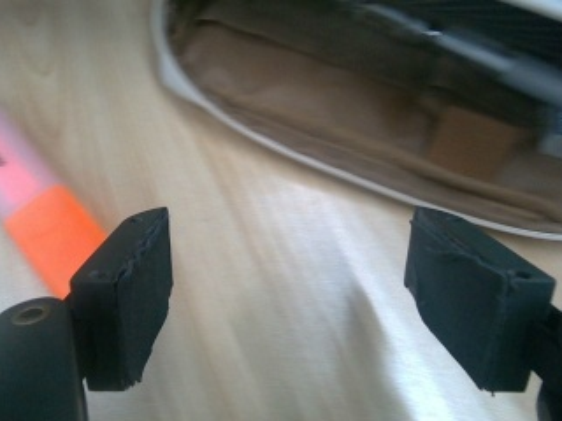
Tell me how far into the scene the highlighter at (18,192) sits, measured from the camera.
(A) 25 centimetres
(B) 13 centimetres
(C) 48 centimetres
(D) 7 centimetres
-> (B)
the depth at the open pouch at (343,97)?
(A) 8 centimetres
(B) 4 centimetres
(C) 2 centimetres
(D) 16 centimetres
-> (D)
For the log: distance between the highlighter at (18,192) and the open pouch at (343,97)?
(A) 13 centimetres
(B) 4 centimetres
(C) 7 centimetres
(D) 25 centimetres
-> (A)
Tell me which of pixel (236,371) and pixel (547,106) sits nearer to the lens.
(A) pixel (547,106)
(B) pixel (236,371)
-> (B)
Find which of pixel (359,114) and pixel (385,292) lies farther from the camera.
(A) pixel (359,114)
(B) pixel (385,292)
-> (A)
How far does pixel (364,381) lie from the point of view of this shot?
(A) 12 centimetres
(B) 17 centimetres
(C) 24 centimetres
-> (A)
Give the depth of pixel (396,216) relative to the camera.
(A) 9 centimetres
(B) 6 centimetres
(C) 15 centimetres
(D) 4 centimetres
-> (C)
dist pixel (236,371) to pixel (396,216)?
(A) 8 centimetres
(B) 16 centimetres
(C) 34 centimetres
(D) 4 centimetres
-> (A)
